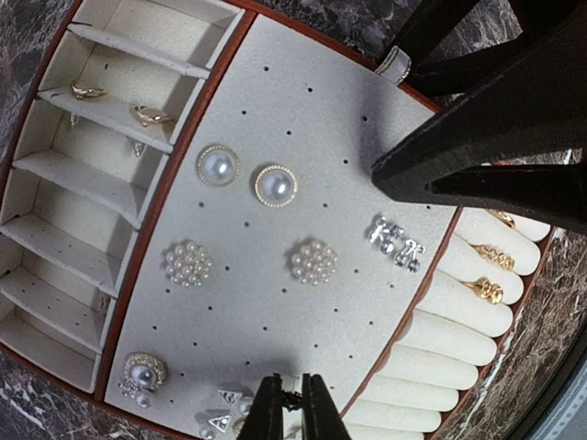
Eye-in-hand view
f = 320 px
How wide do my fingers need to spread to hold the round stud seen at (276, 183)? [mm]
12 millimeters.
From the camera, how far is the round stud seen at (276, 183)?
A) 87 millimeters
B) 33 millimeters
C) 54 millimeters
A
